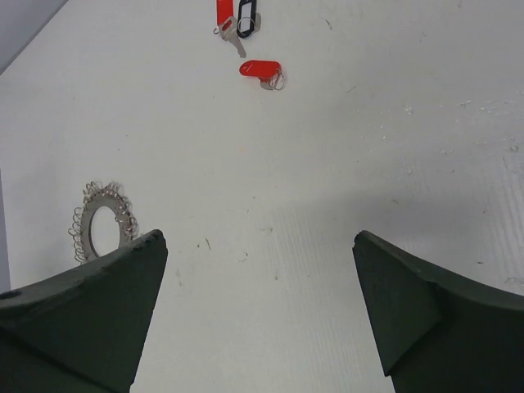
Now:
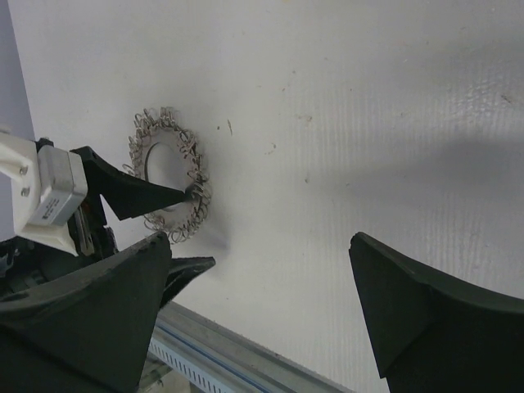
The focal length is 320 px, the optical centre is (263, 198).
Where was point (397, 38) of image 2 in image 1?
[320, 170]
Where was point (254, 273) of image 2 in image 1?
[243, 373]
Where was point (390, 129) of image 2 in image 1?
[330, 230]
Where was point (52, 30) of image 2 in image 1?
[43, 180]
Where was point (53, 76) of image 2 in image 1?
[39, 217]
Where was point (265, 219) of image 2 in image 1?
[247, 317]
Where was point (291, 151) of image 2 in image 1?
[260, 256]
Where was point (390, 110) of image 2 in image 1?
[326, 216]
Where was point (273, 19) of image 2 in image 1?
[234, 163]
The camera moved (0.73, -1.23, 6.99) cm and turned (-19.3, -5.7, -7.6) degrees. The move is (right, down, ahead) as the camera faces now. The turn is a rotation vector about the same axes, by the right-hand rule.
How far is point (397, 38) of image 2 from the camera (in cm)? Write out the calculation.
Same point in image 1: (320, 170)
Lens distortion: small
With the camera's turn undone = (320, 170) rotated by (19.3, 5.7, 7.6) degrees = (372, 63)
Disparity in x = 372 − 397 = -25 px
Pixels from centre = 372 − 263 = 109 px
Depth = (focal length × move right − pixels from centre × move ahead) ÷ disparity = (320 × 0.73 − 109 × 6.99) ÷ (-25) = (233.6 − 761.91) ÷ (-25) = -528.31 ÷ (-25) = 21.1 cm
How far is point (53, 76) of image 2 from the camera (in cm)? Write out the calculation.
Same point in image 1: (39, 217)
Lens distortion: small
With the camera's turn undone = (39, 217) rotated by (19.3, 5.7, 7.6) degrees = (80, 81)
Disparity in x = 80 − 53 = 27 px
Pixels from centre = 80 − 263 = -183 px
Depth = (focal length × move right − pixels from centre × move ahead) ÷ disparity = (320 × 0.73 − (-183) × 6.99) ÷ 27 = (233.6 − (-1279.17)) ÷ 27 = 1512.77 ÷ 27 = 56.0 cm
